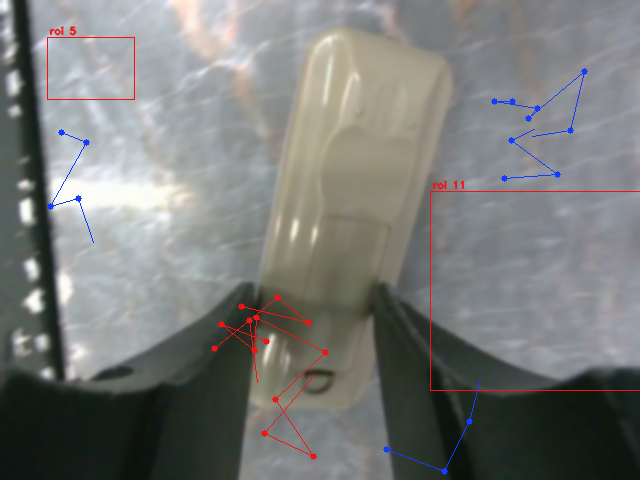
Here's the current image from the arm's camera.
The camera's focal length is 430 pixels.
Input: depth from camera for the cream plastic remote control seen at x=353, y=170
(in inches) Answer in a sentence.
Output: Its depth is about 5.1 inches.
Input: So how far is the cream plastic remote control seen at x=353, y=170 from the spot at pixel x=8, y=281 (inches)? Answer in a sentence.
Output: It comes to 5.0 inches.
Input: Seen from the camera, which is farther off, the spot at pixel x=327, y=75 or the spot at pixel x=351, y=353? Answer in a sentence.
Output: That's the spot at pixel x=351, y=353.
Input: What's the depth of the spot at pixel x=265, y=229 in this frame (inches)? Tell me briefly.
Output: Around 6.3 inches.
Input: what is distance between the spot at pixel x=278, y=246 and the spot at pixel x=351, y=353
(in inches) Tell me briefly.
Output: Estimated: 1.9 inches.
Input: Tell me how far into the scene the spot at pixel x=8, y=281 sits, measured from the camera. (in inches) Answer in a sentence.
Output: It's about 6.0 inches away.
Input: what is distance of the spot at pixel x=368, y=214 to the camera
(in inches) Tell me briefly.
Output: Somewhere near 5.3 inches.
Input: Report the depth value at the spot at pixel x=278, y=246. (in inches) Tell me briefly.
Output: Approximately 5.4 inches.
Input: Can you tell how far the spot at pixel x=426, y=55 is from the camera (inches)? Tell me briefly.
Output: Approximately 5.0 inches.
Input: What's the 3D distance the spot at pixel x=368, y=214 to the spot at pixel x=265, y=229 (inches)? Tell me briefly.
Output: Best guess: 1.7 inches.
